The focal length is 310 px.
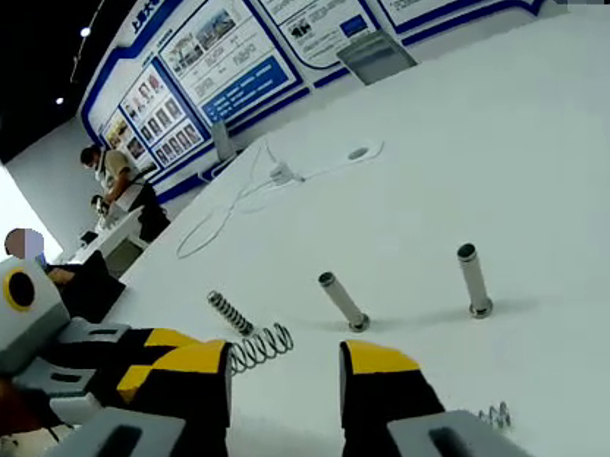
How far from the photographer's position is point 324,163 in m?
0.586

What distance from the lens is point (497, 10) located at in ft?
4.332

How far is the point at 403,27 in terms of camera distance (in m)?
1.674

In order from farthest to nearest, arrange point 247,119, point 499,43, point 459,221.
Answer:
1. point 247,119
2. point 499,43
3. point 459,221

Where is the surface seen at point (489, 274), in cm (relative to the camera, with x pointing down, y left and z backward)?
(3.7, -13.5, -19.7)

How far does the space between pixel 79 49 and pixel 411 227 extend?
4.303 metres

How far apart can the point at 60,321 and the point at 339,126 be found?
0.731 m

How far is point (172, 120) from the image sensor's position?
305.7 centimetres

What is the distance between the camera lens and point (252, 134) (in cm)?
280.5

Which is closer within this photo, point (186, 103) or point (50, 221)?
point (186, 103)

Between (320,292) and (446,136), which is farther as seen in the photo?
(446,136)

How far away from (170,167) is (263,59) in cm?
206.9

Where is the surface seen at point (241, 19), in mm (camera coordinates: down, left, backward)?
(-1659, 495, -2013)

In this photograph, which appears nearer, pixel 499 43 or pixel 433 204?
pixel 433 204

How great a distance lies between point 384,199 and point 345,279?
0.123 m

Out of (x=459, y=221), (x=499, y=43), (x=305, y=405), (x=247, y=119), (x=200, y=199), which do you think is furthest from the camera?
(x=247, y=119)

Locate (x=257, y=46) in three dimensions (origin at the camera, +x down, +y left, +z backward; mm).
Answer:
(-1460, 371, -2144)

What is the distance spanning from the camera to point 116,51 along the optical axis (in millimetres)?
2620

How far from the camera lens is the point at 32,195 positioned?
3.158m

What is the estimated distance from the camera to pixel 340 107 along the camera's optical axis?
933 mm

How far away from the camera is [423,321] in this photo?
0.668 ft

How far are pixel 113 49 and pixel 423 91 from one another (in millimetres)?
3620

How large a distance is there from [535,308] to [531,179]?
0.143 meters
